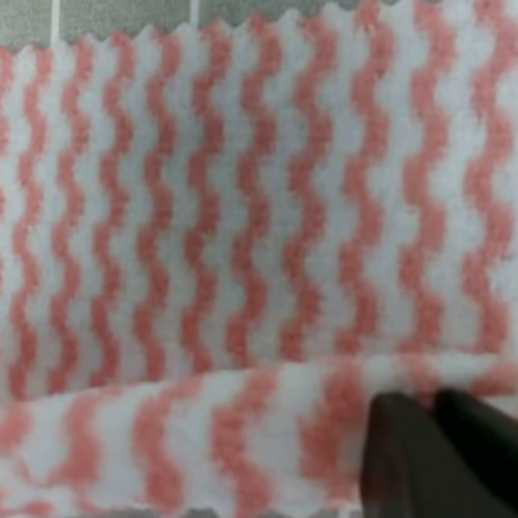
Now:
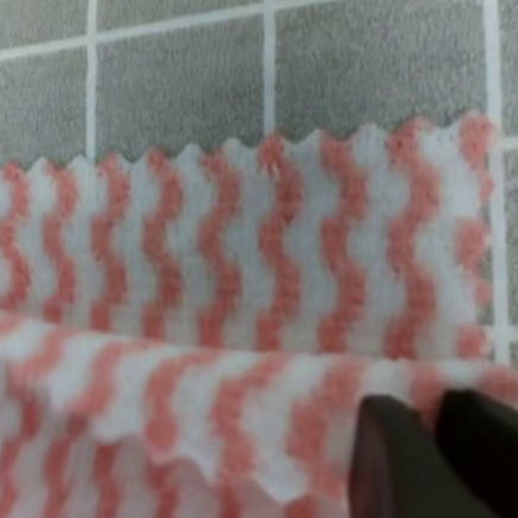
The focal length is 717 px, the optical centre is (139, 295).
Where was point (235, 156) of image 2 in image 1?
[333, 17]
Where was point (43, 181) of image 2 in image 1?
[148, 46]
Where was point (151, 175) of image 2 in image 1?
[252, 37]
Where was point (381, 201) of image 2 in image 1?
[468, 54]
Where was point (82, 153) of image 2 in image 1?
[186, 20]
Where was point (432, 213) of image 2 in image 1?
[514, 63]
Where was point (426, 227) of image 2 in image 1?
[508, 76]
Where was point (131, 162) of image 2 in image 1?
[234, 27]
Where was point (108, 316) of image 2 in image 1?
[205, 165]
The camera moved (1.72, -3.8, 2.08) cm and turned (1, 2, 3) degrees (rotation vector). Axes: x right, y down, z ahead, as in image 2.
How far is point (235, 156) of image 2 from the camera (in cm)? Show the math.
In image 1: (333, 17)
Lens distortion: small
Corrected for the turn = (333, 17) rotated by (-1, -2, -3) degrees = (291, 25)
Parallax in y = 25 − 156 = -131 px
Pixels from centre = 25 − 295 = -270 px
Depth = (focal length × move down − pixels from centre × move ahead) ÷ parallax = (717 × (-3.8) − (-270) × 2.08) ÷ (-131) = (-2724.6 − (-561.6)) ÷ (-131) = -2163 ÷ (-131) = 16.5 cm
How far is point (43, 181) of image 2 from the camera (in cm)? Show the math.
In image 1: (148, 46)
Lens distortion: small
Corrected for the turn = (148, 46) rotated by (-1, -2, -3) degrees = (110, 60)
Parallax in y = 60 − 181 = -121 px
Pixels from centre = 60 − 295 = -235 px
Depth = (focal length × move down − pixels from centre × move ahead) ÷ parallax = (717 × (-3.8) − (-235) × 2.08) ÷ (-121) = (-2724.6 − (-488.8)) ÷ (-121) = -2235.8 ÷ (-121) = 18.5 cm
